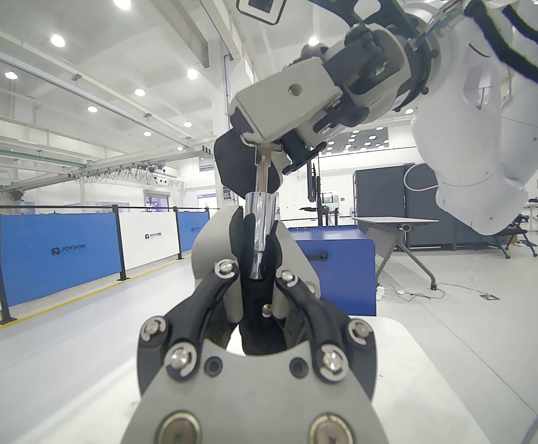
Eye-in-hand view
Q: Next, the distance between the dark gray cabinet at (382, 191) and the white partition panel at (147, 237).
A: 4.702 m.
